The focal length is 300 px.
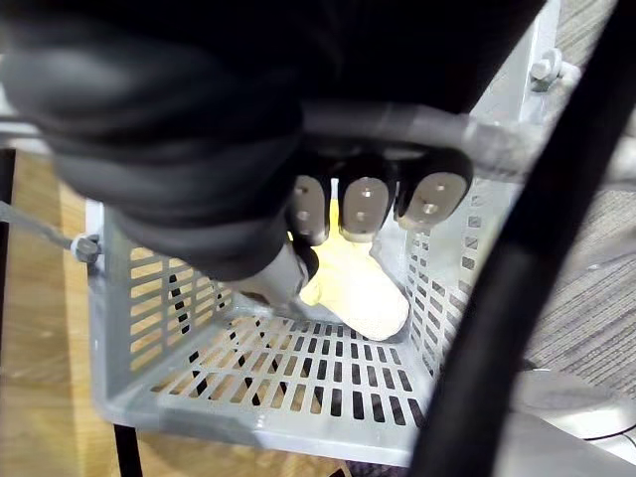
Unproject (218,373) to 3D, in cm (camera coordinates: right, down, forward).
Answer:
(-7.9, 10.6, 25.8)

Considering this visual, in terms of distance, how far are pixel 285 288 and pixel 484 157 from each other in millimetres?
68

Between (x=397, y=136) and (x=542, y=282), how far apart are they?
4.7 centimetres

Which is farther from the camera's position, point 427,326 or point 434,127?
point 427,326

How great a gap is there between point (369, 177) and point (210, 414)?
20.7 cm

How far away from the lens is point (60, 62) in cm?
3.9

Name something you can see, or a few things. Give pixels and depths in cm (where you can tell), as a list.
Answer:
- pale yellow vegetable [359,288]
- basket [299,407]: 23.3 cm

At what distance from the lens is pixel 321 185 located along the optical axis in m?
0.086

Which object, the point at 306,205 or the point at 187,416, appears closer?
the point at 306,205

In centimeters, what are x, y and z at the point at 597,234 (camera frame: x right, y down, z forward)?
(50.5, -2.8, 52.2)

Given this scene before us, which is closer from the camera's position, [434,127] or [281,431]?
[434,127]

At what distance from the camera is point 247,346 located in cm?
29.4

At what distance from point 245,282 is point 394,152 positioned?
54 mm

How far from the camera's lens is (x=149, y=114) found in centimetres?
4.4

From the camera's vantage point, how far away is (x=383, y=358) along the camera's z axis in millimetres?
294

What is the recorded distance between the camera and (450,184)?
78 millimetres

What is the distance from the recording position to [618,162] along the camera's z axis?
0.062m

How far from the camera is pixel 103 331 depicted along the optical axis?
0.704 feet
